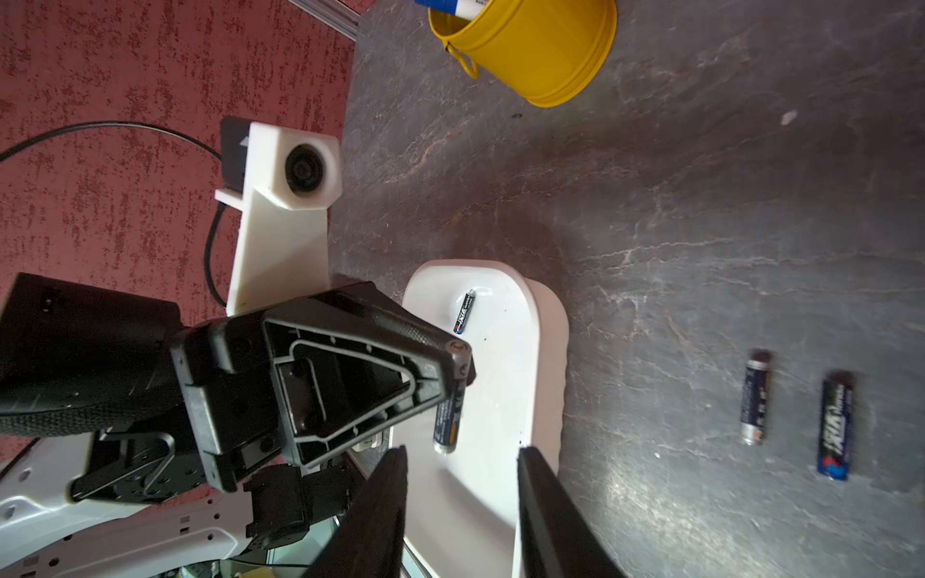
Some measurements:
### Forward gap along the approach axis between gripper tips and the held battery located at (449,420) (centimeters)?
2.6 centimeters

